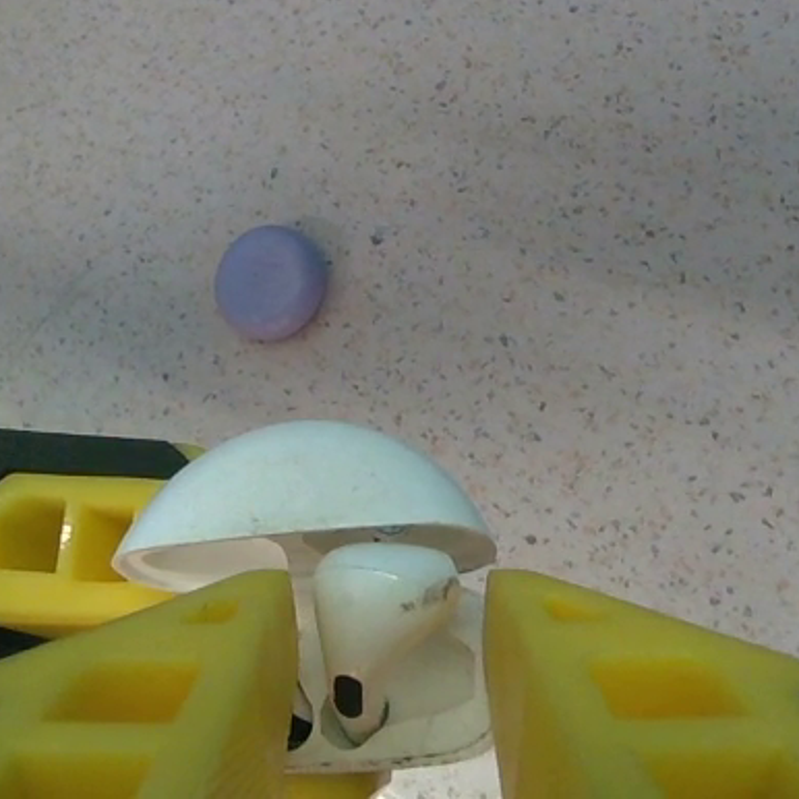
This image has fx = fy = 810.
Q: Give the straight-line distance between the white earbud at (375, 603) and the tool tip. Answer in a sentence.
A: The distance separating the white earbud at (375, 603) from the fingertips is 0.5 cm.
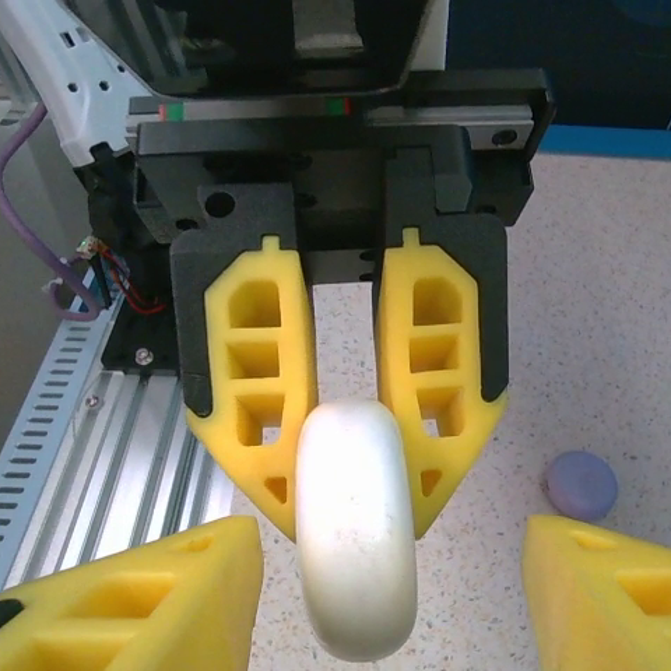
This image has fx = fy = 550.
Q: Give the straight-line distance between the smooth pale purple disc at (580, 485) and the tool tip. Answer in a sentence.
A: The distance separating the smooth pale purple disc at (580, 485) from the fingertips is 32.3 cm.
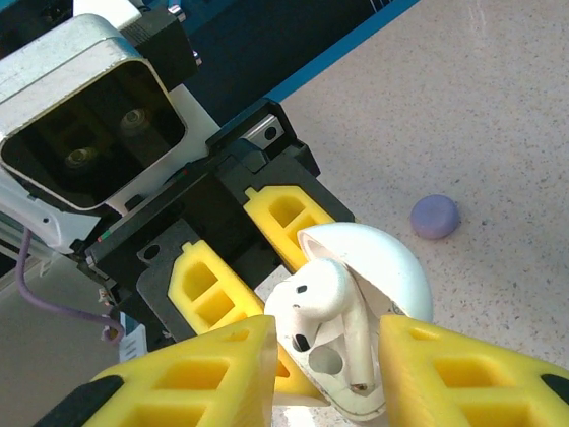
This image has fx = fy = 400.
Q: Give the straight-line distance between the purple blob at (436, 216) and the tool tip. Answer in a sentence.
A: The distance separating the purple blob at (436, 216) from the fingertips is 33.4 cm.
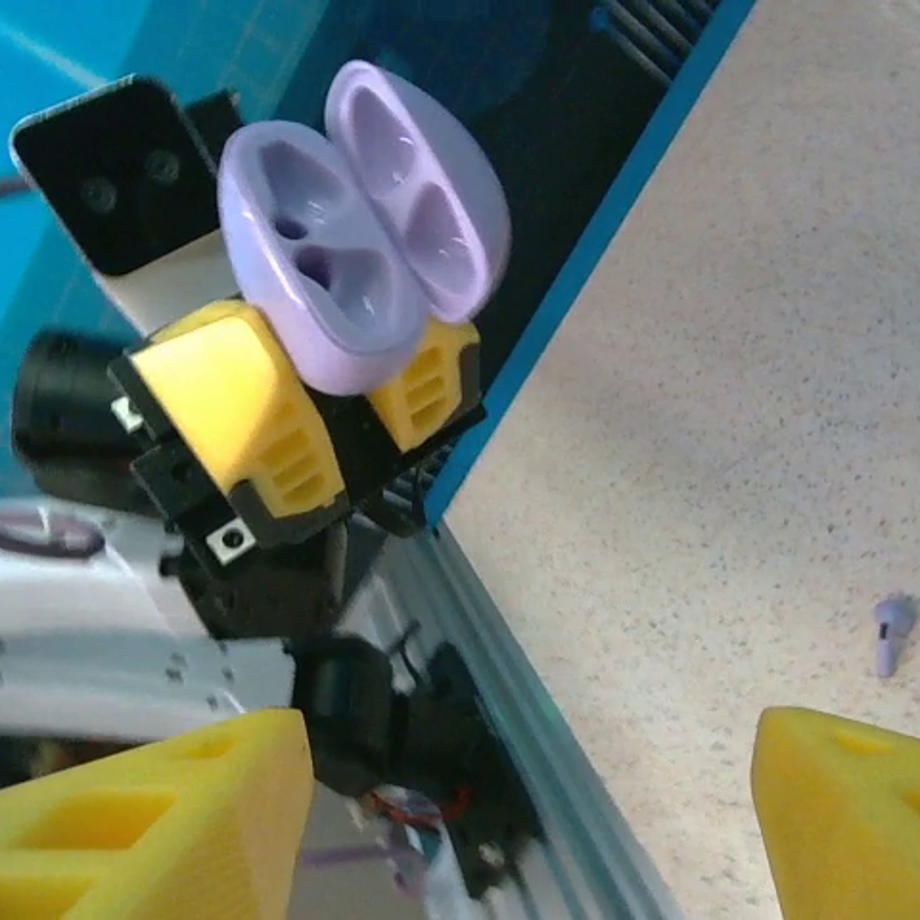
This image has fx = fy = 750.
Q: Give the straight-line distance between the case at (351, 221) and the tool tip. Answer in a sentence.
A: The distance separating the case at (351, 221) from the fingertips is 9.1 cm.
